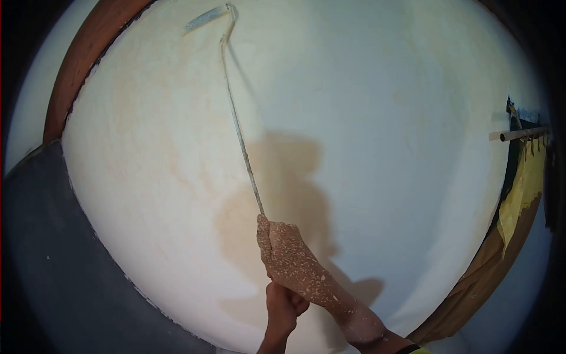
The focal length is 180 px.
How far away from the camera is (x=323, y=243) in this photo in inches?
15.99

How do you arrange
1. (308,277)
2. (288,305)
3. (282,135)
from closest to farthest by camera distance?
(308,277) → (288,305) → (282,135)

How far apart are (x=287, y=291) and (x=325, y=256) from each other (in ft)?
0.685

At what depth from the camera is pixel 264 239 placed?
234mm

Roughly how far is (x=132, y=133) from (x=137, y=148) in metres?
0.043

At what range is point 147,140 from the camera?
13.48 inches

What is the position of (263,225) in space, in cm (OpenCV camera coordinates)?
(-2.3, 5.3, 24.5)

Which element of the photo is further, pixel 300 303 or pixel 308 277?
pixel 300 303

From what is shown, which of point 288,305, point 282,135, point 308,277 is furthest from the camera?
point 282,135

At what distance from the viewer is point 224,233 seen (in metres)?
0.439

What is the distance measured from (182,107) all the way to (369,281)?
2.326 feet

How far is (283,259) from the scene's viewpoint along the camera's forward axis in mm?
213

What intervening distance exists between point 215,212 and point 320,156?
272 millimetres

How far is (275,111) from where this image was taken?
0.987ft

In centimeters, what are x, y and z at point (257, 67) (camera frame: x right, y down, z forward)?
(-3.9, -21.1, 26.8)

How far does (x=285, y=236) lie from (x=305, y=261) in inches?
1.69

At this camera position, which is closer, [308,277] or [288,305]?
[308,277]

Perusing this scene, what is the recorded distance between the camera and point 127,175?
0.401 meters

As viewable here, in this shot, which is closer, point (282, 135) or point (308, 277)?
point (308, 277)

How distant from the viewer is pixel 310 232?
1.300 ft

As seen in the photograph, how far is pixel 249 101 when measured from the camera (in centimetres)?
29.6

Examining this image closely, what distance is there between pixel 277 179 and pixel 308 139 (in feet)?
0.317

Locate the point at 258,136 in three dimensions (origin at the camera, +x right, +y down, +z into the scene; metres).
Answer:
(-0.039, -0.092, 0.323)
